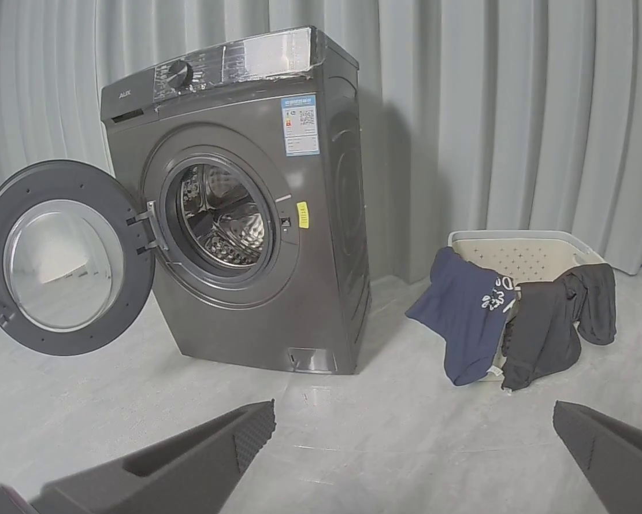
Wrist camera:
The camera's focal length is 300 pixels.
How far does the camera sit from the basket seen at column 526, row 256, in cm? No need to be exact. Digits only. 74
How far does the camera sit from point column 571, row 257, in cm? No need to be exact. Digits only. 65
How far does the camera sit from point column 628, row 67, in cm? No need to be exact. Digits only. 58
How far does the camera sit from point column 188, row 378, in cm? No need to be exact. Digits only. 92
